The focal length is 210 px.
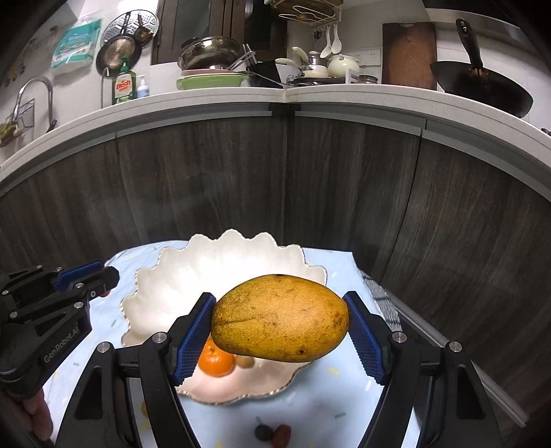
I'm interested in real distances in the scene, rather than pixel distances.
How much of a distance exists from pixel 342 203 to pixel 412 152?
208 millimetres

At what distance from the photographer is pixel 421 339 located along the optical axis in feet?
1.091

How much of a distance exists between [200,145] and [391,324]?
54.4cm

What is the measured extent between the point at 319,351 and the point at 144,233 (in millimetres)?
542

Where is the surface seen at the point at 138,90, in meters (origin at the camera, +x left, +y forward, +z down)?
(0.590, 0.584, -0.617)

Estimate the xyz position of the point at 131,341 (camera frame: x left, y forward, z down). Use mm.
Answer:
(176, 185, 125)

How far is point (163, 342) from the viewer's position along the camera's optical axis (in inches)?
2.62

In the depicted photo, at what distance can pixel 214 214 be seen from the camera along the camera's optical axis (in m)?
0.569

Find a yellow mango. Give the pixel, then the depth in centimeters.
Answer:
(281, 317), 9.4 centimeters

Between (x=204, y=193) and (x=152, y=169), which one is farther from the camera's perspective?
(x=204, y=193)

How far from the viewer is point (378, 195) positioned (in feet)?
1.201

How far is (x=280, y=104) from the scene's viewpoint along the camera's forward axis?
50.4 cm

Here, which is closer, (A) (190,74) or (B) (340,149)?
(B) (340,149)

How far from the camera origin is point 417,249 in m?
0.318

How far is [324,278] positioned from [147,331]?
0.258m

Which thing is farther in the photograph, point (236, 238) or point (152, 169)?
point (152, 169)

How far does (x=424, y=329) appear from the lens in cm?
32.6

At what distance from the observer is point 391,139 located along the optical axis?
0.302m
